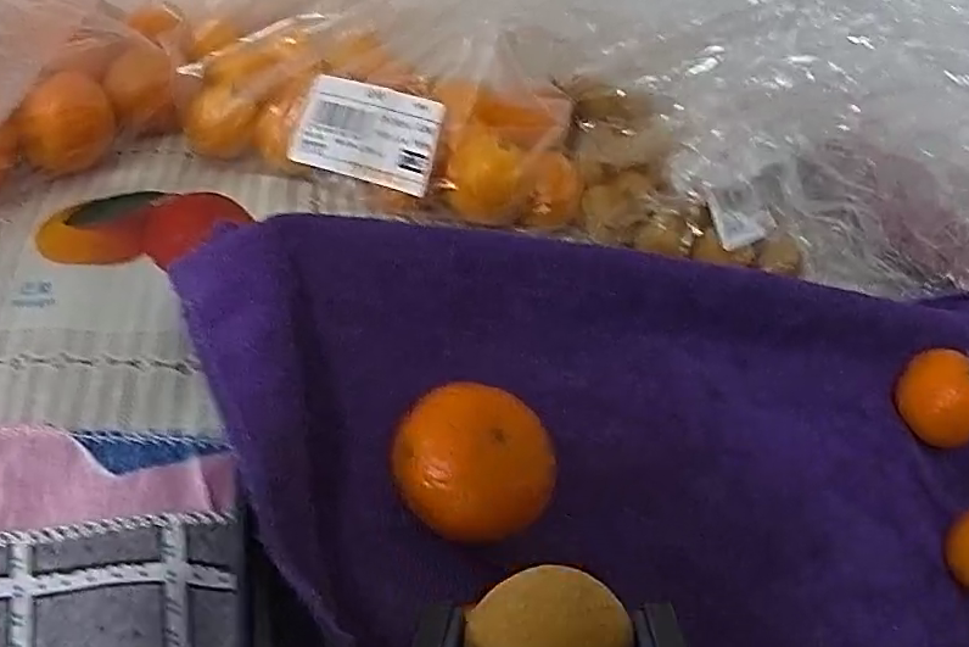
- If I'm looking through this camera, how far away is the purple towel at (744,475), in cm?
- Around 24.7 cm.
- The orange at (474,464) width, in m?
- Best guess: 0.041 m.
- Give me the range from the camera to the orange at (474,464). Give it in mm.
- The depth is 179 mm.
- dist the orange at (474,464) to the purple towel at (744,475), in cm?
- Just about 10.9 cm.
